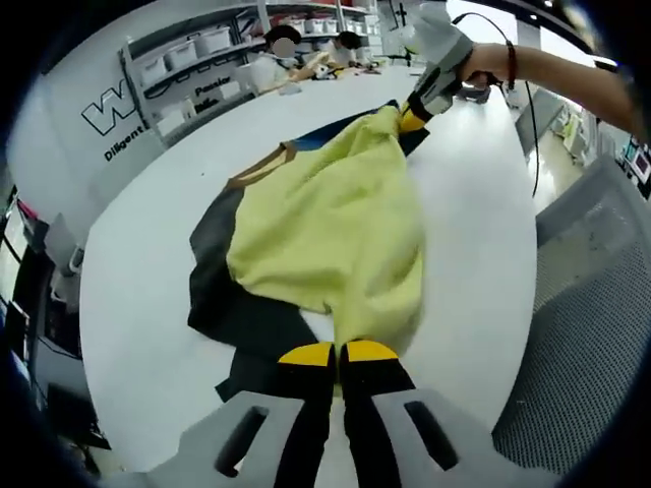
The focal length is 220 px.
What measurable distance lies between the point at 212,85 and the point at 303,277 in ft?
9.637

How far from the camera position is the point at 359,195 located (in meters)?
0.233

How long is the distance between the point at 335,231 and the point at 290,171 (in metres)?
0.150

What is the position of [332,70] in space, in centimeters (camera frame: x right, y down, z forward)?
(1.0, -96.8, 92.1)

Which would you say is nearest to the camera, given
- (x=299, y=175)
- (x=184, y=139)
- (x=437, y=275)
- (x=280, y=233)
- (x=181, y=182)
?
(x=437, y=275)

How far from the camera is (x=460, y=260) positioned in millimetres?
187

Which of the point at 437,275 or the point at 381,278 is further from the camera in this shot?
the point at 437,275

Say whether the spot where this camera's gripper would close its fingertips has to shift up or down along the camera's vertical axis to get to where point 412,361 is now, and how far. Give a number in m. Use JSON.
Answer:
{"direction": "down", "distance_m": 0.041}

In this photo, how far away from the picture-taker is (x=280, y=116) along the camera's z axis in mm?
553

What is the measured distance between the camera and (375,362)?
82 mm

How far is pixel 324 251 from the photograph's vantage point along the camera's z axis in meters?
0.197

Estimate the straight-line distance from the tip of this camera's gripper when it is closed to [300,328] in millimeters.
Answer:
55

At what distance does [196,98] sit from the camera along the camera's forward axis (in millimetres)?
1758

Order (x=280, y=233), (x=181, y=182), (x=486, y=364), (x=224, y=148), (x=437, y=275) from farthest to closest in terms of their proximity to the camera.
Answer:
(x=224, y=148)
(x=181, y=182)
(x=280, y=233)
(x=437, y=275)
(x=486, y=364)

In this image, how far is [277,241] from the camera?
0.213 m

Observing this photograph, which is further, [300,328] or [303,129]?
[303,129]

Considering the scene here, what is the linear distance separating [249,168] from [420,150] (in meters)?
0.301

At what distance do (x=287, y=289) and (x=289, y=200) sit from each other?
0.337 feet

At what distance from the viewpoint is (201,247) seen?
0.788 feet

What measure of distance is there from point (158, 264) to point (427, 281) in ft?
1.174

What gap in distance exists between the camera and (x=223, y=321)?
7.03 inches

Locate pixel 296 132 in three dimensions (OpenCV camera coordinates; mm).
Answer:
(-76, -250, 436)

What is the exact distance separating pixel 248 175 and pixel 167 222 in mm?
181

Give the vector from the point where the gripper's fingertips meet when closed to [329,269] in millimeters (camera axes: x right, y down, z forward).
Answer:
(2, -28, 58)

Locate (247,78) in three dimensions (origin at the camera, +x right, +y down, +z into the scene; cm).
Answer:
(-54.7, -109.1, 103.8)

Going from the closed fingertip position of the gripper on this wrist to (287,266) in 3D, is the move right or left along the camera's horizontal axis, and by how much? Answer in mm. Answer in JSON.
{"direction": "left", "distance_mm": 37}

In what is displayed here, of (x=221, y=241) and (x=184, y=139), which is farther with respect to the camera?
(x=184, y=139)
